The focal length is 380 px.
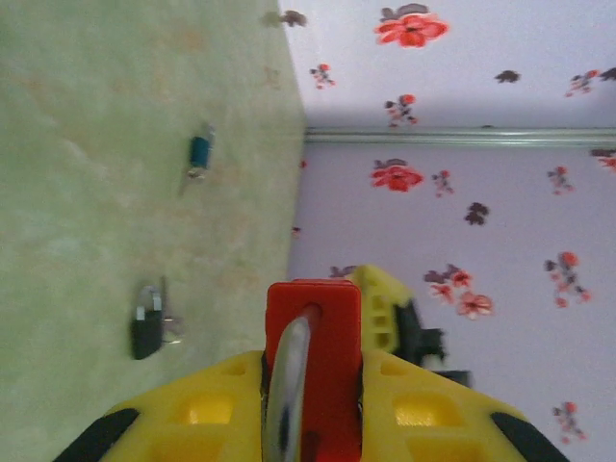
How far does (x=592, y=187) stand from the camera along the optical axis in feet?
2.600

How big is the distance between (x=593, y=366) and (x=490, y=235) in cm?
29.6

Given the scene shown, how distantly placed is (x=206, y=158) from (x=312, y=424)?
316 millimetres

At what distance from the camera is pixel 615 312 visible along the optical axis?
711 millimetres

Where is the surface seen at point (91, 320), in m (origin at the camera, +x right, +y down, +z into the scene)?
(-0.134, 0.056, 0.233)

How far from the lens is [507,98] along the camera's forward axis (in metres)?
0.759

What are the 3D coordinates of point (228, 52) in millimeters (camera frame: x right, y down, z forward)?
(-89, -201, 424)

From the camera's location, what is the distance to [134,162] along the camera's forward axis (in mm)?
267

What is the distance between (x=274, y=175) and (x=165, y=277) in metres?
0.360

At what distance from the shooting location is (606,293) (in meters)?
0.724

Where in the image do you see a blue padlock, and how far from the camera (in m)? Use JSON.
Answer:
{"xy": [200, 152], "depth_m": 0.349}

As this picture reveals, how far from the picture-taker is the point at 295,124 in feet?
2.547

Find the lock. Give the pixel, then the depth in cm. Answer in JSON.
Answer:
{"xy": [322, 332], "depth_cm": 8.2}

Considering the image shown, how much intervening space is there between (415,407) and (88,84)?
24.3 centimetres

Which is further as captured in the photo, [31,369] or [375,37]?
[375,37]

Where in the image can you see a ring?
(147, 325)

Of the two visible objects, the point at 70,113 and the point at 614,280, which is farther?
the point at 614,280

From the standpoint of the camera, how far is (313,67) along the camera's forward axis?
0.735 metres

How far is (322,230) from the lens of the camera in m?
0.848

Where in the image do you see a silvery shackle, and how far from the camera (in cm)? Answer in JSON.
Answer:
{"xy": [287, 385], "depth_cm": 6.5}
